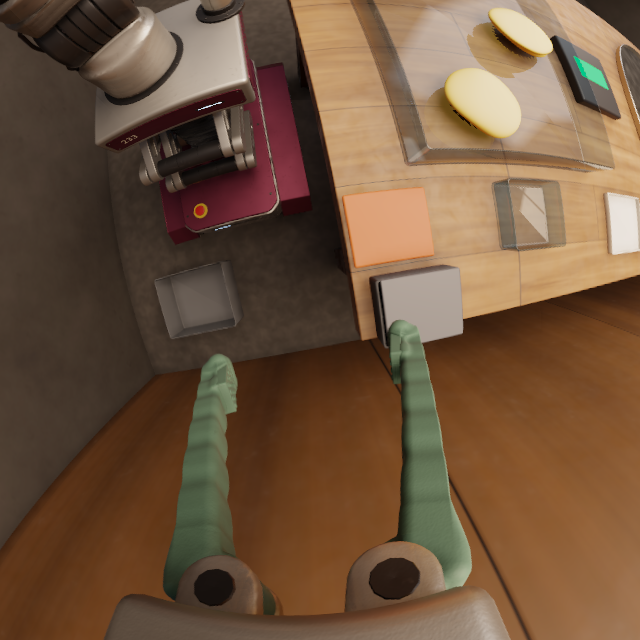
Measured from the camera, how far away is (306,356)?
1.135 m

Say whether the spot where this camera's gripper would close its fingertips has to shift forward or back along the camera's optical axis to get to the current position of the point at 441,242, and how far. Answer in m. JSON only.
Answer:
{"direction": "forward", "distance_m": 0.233}

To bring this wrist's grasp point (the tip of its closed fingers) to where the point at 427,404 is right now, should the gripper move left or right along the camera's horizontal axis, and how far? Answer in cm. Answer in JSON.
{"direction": "right", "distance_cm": 4.3}

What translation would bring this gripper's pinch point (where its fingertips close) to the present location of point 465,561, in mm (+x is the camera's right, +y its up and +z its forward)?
(34, -24, -138)

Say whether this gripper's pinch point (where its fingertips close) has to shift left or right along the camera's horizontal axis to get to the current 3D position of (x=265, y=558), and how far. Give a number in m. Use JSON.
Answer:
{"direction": "left", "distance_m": 0.081}

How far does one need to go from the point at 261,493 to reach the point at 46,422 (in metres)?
0.712

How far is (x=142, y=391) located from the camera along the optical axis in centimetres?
104.5

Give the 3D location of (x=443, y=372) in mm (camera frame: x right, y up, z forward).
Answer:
(377, -160, 792)

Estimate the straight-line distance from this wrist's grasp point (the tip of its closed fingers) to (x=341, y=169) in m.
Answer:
0.317

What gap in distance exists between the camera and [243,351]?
120.4 cm

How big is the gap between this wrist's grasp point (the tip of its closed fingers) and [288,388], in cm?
76.0

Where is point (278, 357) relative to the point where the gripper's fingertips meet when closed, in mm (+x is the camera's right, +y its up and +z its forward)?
(-171, -138, 1008)

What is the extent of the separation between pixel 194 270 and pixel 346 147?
36.72 inches

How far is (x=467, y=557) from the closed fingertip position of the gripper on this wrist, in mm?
143

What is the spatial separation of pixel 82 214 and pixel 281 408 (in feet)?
3.586

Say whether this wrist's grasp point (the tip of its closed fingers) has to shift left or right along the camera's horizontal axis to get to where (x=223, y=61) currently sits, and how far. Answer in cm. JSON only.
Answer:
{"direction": "left", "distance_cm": 14.5}

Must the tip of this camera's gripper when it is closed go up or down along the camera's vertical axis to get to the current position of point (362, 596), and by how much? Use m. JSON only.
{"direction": "down", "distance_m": 0.026}

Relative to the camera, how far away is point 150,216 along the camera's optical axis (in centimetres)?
102.6

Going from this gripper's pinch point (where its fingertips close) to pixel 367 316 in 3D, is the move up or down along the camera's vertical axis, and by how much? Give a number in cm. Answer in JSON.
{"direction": "up", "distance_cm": 2.7}

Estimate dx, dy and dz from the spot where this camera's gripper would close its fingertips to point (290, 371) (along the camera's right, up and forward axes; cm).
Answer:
(-10.3, -16.9, 85.1)
